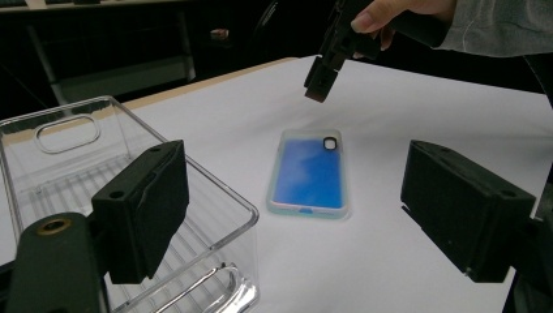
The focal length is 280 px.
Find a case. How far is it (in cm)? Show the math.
Location: (309, 175)
Edge pixels: (271, 174), (343, 174)
Size in pixels = 343 - 271 = 72 px
Physical size ~ 7.6 cm
Distance = focal length * physical size / size in pixels = 280 * 7.6 / 72 = 29.6 cm
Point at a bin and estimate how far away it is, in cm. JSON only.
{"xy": [78, 150], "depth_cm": 30.8}
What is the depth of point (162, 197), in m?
0.080
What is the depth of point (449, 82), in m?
0.543
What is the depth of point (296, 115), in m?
0.429
